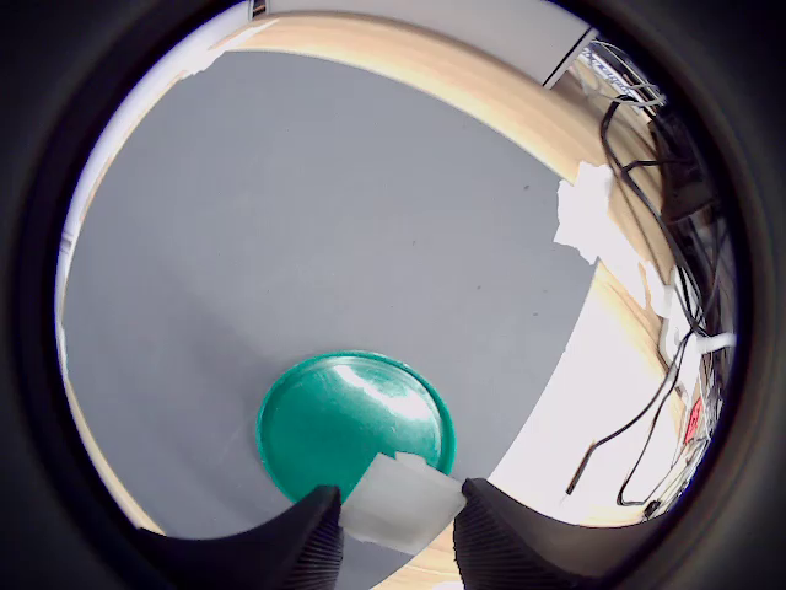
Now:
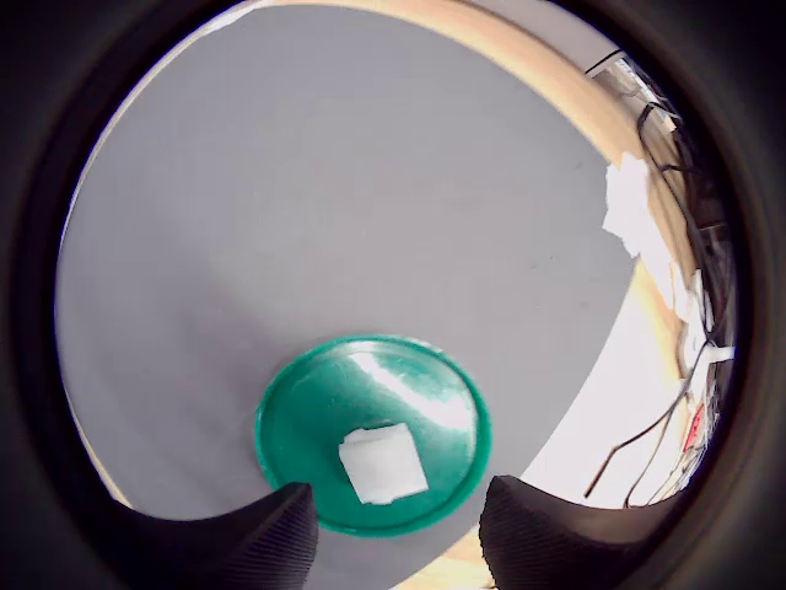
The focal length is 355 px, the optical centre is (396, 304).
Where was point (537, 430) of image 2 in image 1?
[500, 427]
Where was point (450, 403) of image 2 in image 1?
[413, 403]
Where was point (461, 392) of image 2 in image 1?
[422, 395]
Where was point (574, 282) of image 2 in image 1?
[523, 294]
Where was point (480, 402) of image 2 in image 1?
[440, 403]
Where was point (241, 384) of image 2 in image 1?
[245, 394]
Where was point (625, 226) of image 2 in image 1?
[581, 237]
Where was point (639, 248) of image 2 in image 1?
[597, 254]
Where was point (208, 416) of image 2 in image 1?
[219, 422]
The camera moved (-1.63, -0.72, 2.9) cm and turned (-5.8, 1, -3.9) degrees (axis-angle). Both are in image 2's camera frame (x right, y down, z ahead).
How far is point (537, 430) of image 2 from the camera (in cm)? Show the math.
Same point in image 1: (500, 427)
Lens distortion: too large to triangulate
Estimated depth ≈ 12.5 cm
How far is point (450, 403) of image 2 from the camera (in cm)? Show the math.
Same point in image 1: (413, 403)
Lens distortion: small
Without the rotation = (413, 403) rotated by (5.8, -1, 3.9) degrees = (401, 366)
Disparity in x = 401 - 450 = -49 px
Pixels from centre = 401 - 396 = 5 px
Depth = (focal length × move right - pixels from centre × move ahead) / disparity = (355 × (-1.63) - 5 × 2.9) / (-49) = (-578.65 - 14.5) / (-49) = -593.15 / (-49) = 12.1 cm
